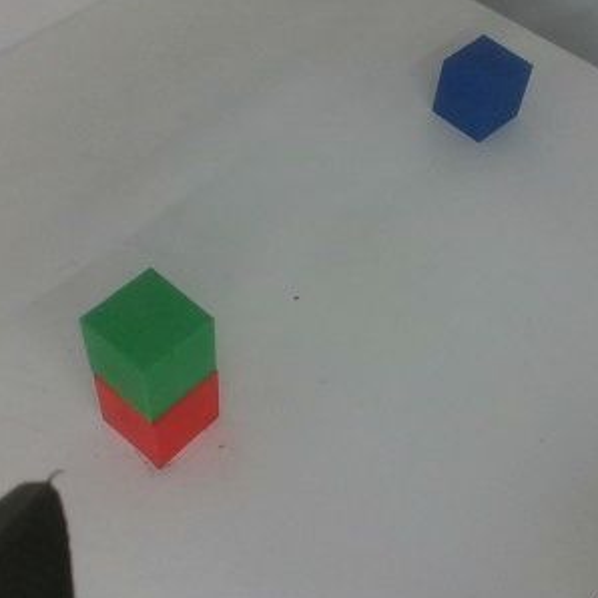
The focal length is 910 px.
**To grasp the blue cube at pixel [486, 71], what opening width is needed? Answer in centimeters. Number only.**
6.7

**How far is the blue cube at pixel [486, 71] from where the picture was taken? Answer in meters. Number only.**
0.679

